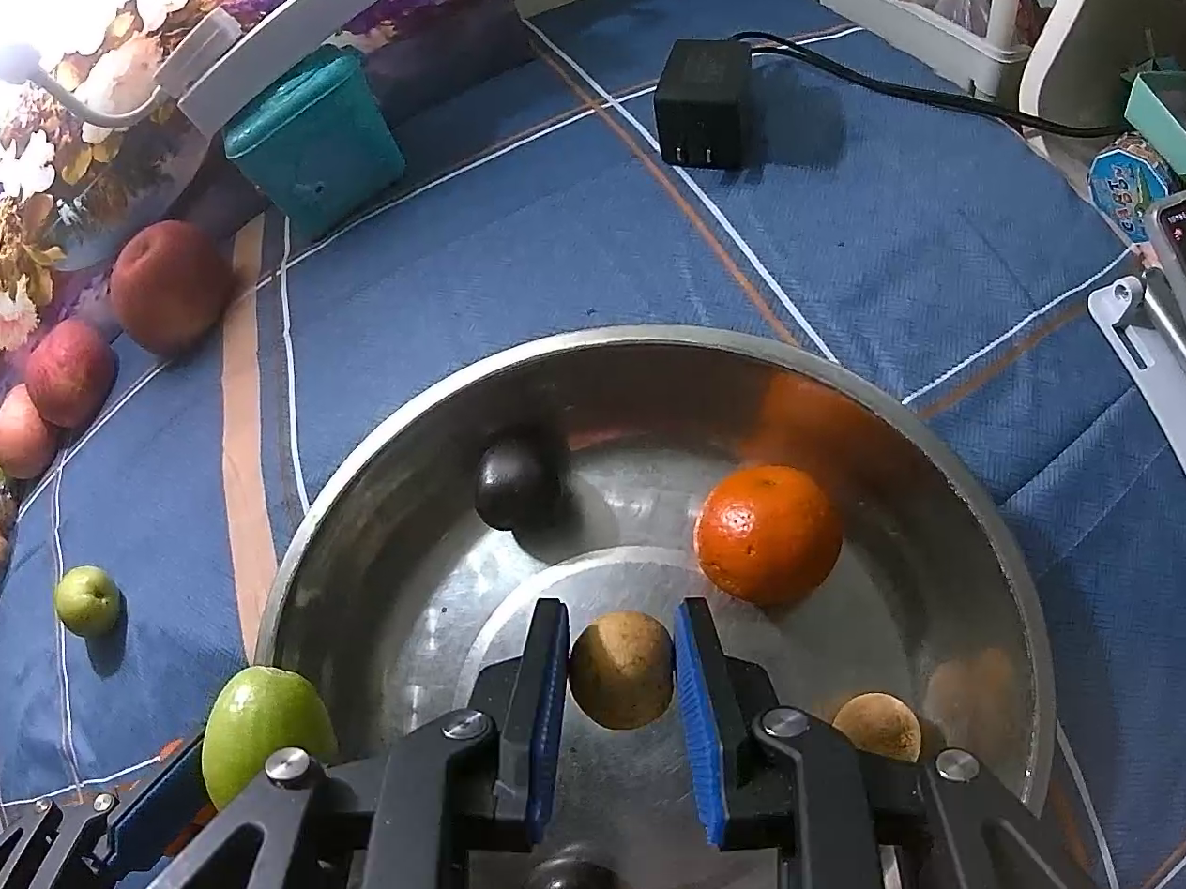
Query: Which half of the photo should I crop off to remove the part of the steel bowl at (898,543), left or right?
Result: right
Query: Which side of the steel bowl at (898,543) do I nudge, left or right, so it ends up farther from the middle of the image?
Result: left
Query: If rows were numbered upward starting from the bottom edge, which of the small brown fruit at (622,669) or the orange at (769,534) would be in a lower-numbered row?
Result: the small brown fruit
